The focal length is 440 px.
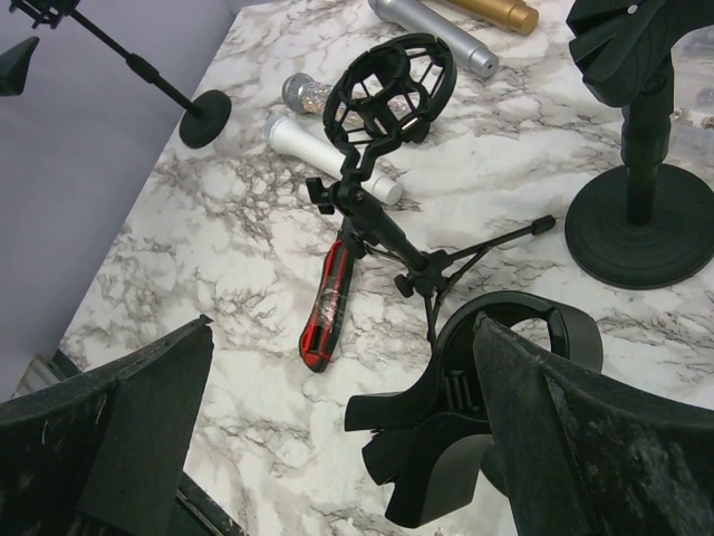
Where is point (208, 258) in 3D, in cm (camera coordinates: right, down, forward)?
(-21.5, -1.7, 61.9)

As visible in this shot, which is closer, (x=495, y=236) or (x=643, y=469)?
(x=643, y=469)

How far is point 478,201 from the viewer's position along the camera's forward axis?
442mm

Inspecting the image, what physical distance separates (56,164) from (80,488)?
0.792m

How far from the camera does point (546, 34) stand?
472 mm

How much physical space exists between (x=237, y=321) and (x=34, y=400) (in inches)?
18.80

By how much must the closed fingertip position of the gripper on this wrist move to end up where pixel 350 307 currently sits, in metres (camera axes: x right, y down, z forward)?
(-0.004, 0.020, 0.323)

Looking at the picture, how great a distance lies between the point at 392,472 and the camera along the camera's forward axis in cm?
16.7

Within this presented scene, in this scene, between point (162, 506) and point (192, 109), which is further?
point (192, 109)

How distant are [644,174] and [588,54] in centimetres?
12.0

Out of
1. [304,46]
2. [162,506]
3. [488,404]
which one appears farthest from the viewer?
[304,46]

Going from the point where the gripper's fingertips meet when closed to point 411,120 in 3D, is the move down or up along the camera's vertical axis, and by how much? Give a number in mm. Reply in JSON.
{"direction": "up", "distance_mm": 112}

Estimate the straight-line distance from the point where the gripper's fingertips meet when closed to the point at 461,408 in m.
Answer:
0.052

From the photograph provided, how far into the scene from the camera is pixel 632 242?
0.345 metres

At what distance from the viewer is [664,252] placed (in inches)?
13.11

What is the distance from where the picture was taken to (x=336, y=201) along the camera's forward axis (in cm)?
27.1

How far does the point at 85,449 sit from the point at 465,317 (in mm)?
120

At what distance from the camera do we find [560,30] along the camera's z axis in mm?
464

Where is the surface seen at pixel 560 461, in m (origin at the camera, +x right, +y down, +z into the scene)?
(0.040, 0.038, 0.087)

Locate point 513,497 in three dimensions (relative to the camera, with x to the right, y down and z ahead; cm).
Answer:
(4.0, 5.9, 11.3)

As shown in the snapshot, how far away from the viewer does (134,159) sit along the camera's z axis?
2.611ft

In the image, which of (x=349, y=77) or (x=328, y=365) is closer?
(x=349, y=77)

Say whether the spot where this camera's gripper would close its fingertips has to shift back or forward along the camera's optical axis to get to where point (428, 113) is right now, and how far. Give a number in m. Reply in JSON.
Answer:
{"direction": "forward", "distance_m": 0.120}

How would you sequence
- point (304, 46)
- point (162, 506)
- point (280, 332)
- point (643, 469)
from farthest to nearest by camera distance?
1. point (304, 46)
2. point (280, 332)
3. point (162, 506)
4. point (643, 469)

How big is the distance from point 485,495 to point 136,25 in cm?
87.2

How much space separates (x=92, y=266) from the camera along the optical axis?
78.4 cm

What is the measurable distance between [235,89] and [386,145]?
0.562m
